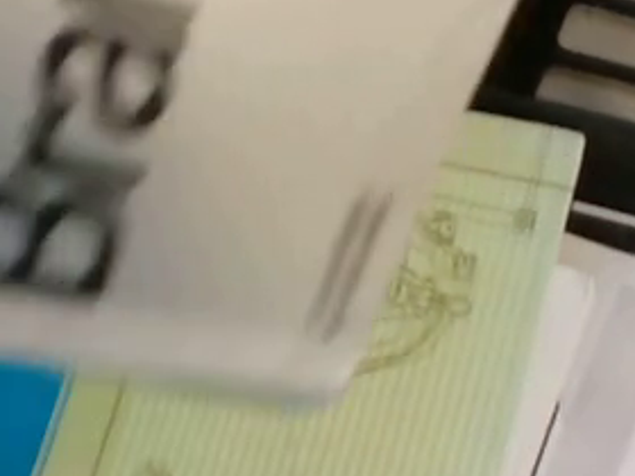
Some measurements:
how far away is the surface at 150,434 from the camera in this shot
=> 343mm.
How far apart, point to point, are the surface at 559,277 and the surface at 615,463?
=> 57mm.
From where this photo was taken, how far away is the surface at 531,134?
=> 357mm.
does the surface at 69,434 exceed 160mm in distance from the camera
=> Yep.
